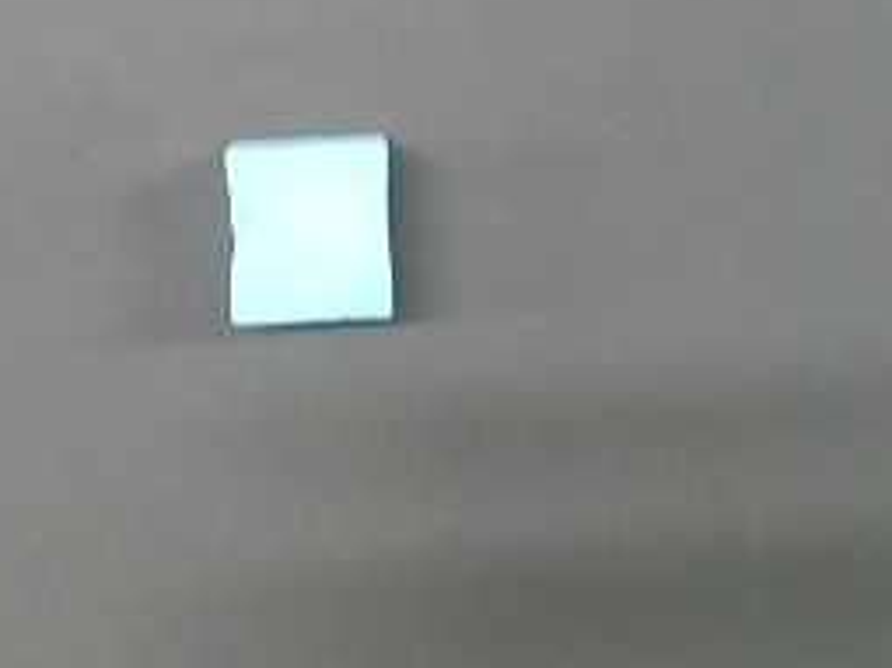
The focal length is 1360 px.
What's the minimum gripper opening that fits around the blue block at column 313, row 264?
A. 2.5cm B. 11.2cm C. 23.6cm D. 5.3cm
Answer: D.
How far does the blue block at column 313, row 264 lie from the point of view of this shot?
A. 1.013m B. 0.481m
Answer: B.
